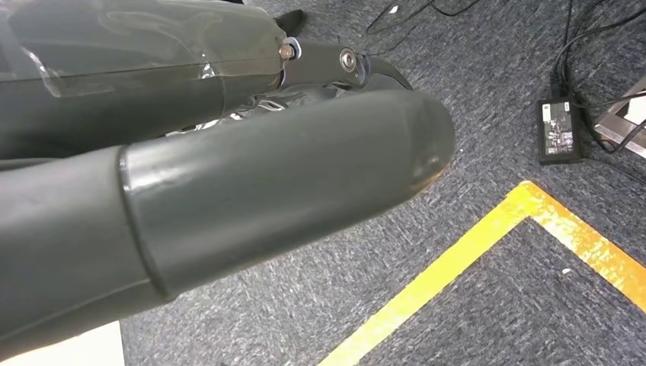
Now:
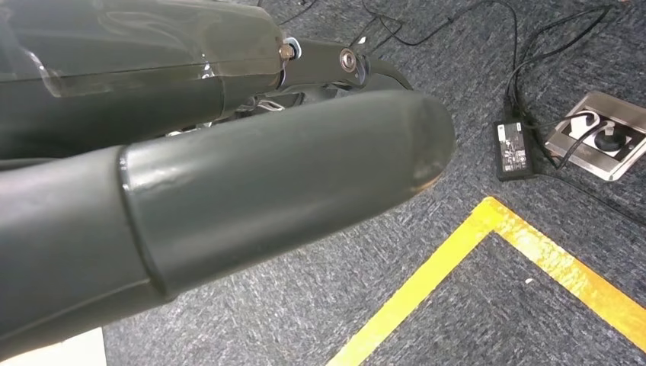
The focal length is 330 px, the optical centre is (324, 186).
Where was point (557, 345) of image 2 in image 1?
[593, 340]
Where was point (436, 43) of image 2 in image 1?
[476, 14]
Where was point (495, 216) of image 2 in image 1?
[532, 202]
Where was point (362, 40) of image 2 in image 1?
[394, 9]
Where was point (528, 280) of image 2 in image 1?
[565, 270]
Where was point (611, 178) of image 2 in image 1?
out of view
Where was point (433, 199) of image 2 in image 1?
[464, 180]
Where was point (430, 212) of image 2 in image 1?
[460, 194]
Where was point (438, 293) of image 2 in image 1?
[465, 278]
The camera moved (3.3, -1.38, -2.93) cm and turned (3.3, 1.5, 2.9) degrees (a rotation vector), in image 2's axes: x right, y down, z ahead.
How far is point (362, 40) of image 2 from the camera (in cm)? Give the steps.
Match in image 1: (394, 9)
Lens distortion: small
Corrected for the turn = (394, 9) rotated by (-3.3, -1.5, -2.9) degrees = (375, 31)
Disparity in x = 375 - 362 = 13 px
Pixels from centre = 375 - 324 = 51 px
Depth = (focal length * move right - pixels from centre * move ahead) / disparity = (330 * 3.3 - 51 * (-2.93)) / 13 = (1089 - (-149.43)) / 13 = 1238.43 / 13 = 95.3 cm
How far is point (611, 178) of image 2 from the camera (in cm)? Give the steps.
Match in image 1: out of view, so can't triangulate
Depth ~ 51.4 cm
